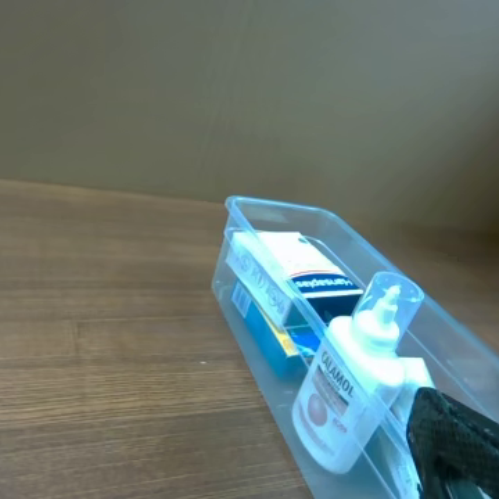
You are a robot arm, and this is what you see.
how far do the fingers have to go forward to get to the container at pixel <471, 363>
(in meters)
0.180 meters

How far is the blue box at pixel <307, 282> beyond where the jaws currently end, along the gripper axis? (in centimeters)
25.8 centimeters

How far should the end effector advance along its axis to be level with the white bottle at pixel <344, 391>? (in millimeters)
136 millimeters

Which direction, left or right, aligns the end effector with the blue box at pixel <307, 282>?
Right

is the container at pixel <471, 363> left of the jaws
Nope

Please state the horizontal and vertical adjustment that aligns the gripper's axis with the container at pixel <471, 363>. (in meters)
0.198 meters to the right, 0.140 meters down

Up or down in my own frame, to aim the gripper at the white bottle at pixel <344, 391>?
Down

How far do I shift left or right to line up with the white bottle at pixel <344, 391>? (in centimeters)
9.1 centimeters to the right

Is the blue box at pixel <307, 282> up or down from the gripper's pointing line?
Down

